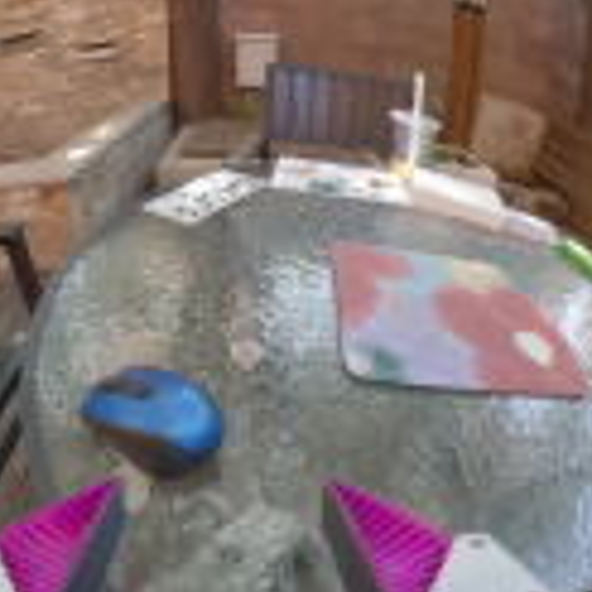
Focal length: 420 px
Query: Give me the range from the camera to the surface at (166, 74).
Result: Roughly 2.80 m.
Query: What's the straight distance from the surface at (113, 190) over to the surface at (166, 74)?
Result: Roughly 1.46 m.
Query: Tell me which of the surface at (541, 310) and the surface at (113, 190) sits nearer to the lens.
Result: The surface at (541, 310).
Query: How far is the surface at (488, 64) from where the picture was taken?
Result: Roughly 2.97 m.
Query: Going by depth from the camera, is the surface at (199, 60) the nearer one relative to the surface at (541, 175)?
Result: Yes.
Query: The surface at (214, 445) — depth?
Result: Roughly 0.23 m.
